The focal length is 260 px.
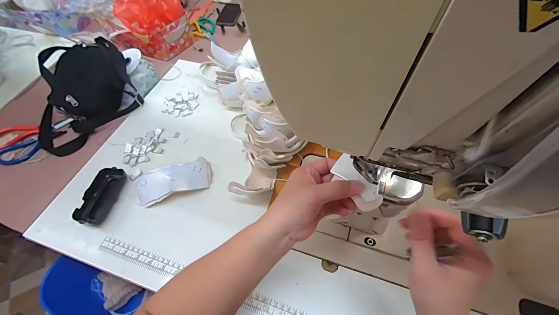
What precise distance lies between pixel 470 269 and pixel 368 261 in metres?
0.196

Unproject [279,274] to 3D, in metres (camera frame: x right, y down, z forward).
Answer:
(0.000, 0.187, 0.417)

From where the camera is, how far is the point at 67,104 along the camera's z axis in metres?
0.605

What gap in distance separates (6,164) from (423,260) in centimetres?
82.6

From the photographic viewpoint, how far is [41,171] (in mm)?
603

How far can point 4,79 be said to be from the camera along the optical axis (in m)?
0.683

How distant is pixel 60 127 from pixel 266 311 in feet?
2.193

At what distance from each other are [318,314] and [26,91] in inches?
33.98

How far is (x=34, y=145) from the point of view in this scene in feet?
2.042

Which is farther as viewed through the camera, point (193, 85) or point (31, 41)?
point (31, 41)

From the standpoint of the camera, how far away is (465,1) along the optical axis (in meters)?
0.076

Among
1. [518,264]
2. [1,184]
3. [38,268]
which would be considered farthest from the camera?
[38,268]

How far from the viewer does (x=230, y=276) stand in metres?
0.291

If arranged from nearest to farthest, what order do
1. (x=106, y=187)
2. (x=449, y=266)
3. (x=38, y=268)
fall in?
(x=449, y=266)
(x=106, y=187)
(x=38, y=268)

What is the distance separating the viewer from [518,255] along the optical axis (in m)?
0.386

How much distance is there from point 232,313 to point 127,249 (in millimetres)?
237

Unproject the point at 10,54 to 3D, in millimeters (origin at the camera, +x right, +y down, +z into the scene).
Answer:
(-772, -296, 747)

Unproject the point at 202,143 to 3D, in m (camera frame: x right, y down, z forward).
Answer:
(-0.169, -0.030, 0.570)

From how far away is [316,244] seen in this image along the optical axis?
1.432ft

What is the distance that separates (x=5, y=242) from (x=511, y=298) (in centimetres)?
182.4

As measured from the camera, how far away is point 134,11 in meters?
0.781

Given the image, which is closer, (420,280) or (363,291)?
(420,280)
